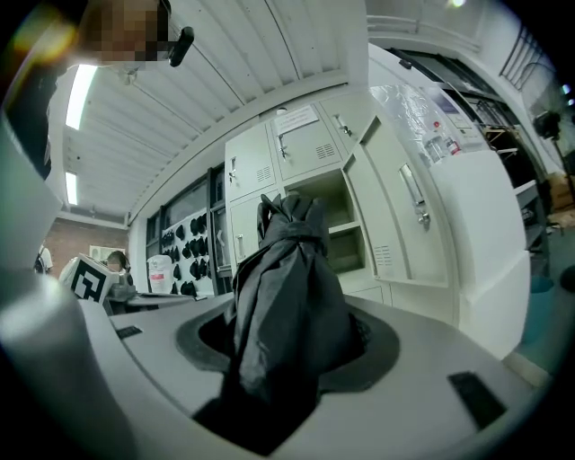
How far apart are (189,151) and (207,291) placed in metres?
2.083

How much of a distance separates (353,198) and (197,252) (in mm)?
1987

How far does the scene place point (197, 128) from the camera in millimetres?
1481

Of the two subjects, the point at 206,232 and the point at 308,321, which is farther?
the point at 206,232

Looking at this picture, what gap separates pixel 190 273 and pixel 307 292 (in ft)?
7.485

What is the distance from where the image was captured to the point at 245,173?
2.111 ft

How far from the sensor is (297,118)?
59.8 centimetres

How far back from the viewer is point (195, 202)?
202.2 centimetres

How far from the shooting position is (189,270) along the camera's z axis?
1720 millimetres

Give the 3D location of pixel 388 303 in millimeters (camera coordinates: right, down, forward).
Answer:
(342, 259, 363)

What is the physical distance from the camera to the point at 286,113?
0.633 m

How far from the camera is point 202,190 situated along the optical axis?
2007 millimetres

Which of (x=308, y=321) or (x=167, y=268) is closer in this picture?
(x=308, y=321)

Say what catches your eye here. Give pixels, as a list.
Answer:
- open locker [347,230]

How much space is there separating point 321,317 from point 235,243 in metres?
0.587

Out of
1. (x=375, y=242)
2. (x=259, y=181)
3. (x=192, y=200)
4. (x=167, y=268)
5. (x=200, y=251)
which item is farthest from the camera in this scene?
(x=192, y=200)

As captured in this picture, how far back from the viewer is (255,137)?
0.672m

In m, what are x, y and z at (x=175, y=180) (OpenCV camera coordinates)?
(-1.942, -0.813, 1.886)
